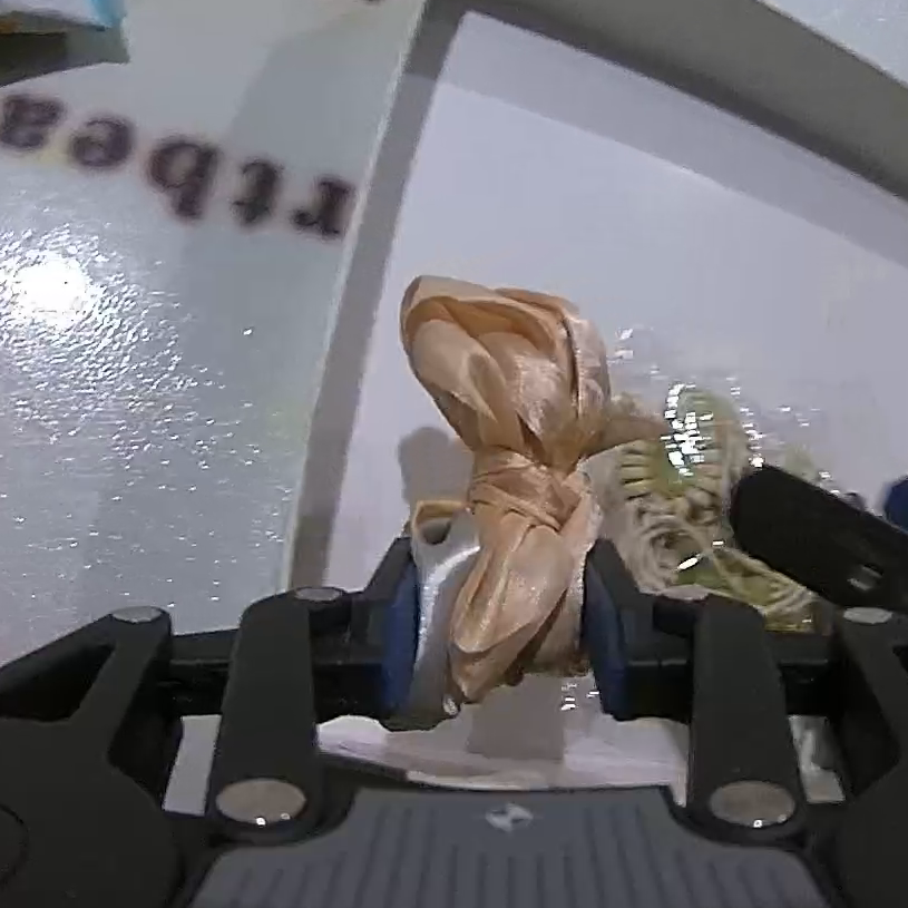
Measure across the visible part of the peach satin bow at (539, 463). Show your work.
Real size: about 7.4 cm
Edge pixels: (517, 289), (566, 671)
Apparent size = sqrt((566 - 517)^2 + (671 - 289)^2) = 385 px
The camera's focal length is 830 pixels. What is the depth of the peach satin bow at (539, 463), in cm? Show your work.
Depth = focal length * real size / apparent size = 830 * 7.4 / 385 = 16.0 cm
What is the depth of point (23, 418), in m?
0.190
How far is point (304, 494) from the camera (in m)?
0.211
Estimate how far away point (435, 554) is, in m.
0.141
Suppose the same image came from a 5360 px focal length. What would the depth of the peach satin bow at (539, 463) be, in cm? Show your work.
Depth = focal length * real size / apparent size = 5360 * 7.4 / 385 = 103.0 cm
